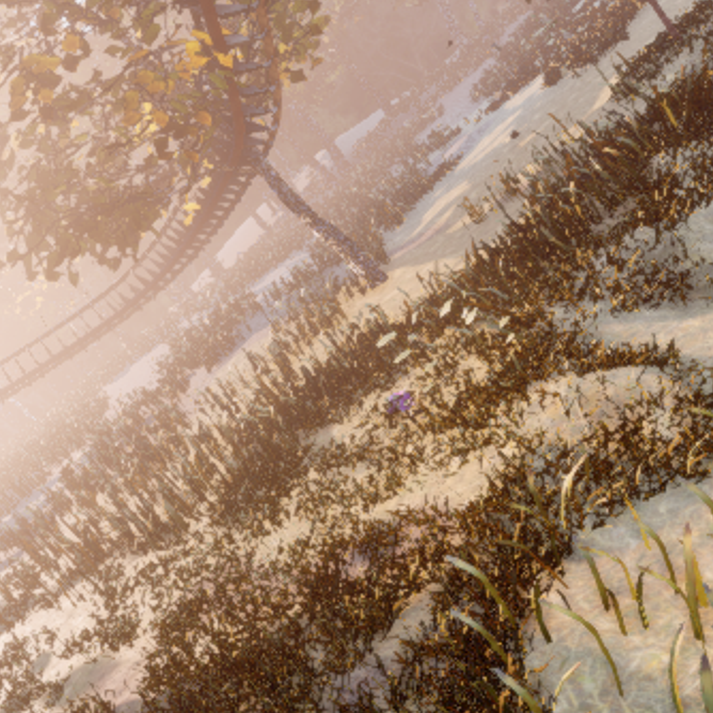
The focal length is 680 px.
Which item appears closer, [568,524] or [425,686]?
[425,686]

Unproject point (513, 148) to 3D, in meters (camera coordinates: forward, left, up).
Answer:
(30.73, -5.82, 7.87)

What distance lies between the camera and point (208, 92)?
2138 centimetres

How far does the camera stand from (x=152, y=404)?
31.3 metres

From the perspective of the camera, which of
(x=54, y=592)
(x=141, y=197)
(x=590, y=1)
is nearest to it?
(x=54, y=592)

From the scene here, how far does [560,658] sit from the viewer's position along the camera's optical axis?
6.69 meters

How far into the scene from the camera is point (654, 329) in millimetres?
12453

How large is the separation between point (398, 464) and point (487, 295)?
652cm

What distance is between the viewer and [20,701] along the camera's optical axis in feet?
38.7

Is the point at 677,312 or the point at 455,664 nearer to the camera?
the point at 455,664

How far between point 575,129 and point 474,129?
58.1 feet

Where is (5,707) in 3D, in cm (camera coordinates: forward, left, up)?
(1201, 716, -715)

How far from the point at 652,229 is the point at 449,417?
4827 millimetres

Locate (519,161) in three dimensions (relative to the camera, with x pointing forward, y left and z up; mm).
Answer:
(28449, -5637, 6825)

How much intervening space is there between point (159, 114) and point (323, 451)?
35.0ft

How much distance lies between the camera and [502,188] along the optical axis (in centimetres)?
2514

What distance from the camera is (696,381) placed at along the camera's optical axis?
35.1 feet

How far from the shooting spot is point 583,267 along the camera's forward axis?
563 inches

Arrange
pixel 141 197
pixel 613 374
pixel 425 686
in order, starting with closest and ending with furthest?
pixel 425 686 → pixel 613 374 → pixel 141 197

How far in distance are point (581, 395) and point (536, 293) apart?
391 centimetres

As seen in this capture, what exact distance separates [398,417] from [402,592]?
258 inches

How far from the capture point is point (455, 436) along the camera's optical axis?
39.5ft

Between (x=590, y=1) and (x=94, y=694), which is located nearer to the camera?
(x=94, y=694)
